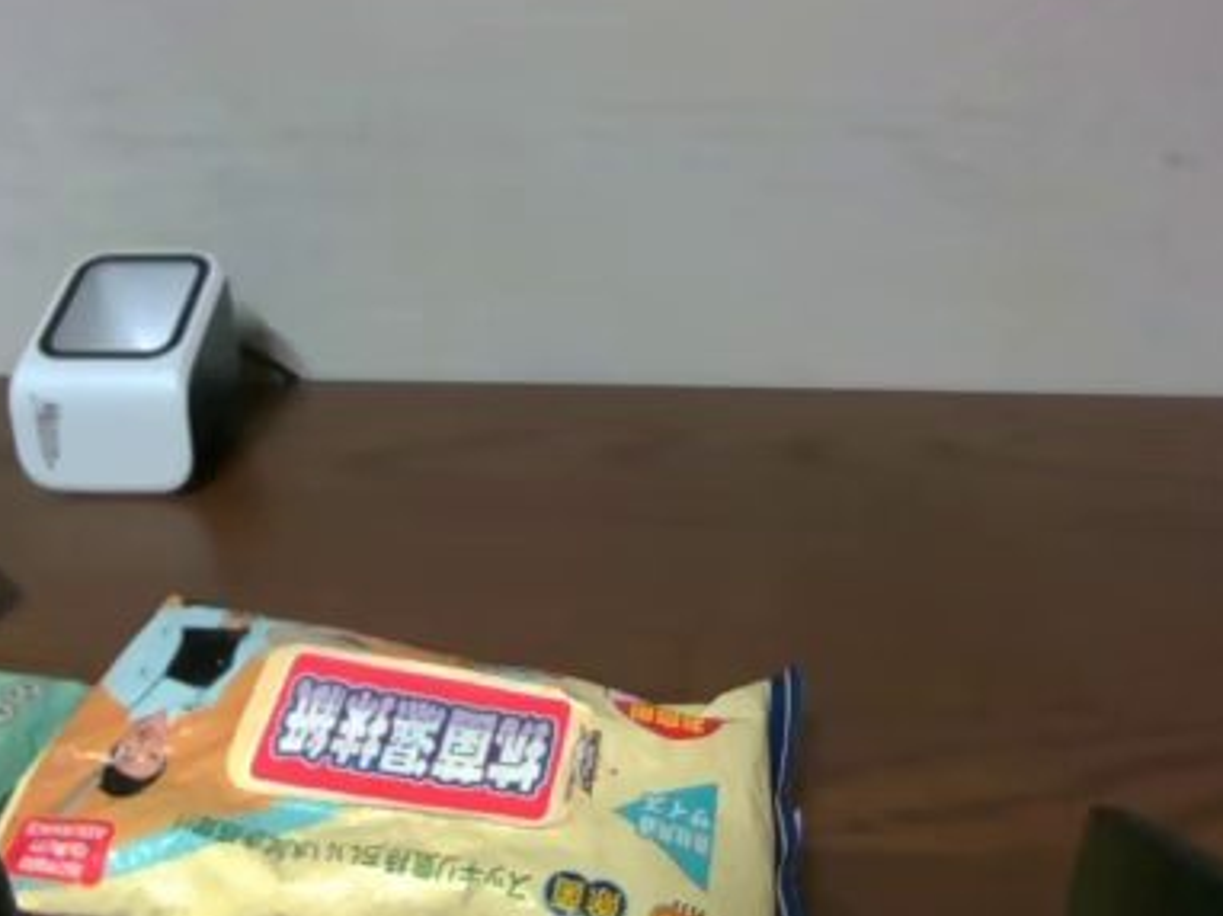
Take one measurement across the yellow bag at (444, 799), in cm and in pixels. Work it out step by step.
Physical span ≈ 20.0 cm
Edges: (86, 708), (796, 889)
Span in pixels = √((796 − 86)² + (889 − 708)²) = 733 px
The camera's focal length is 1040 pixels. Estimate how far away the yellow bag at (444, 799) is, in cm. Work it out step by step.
Depth = focal length × physical span ÷ span in pixels = 1040 × 20.0 ÷ 733 = 28.4 cm
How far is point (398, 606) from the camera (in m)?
0.42
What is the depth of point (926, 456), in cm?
52.4
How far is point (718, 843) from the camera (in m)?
0.26
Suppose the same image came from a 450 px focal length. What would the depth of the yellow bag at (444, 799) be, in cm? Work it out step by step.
Depth = focal length × physical span ÷ span in pixels = 450 × 20.0 ÷ 733 = 12.3 cm
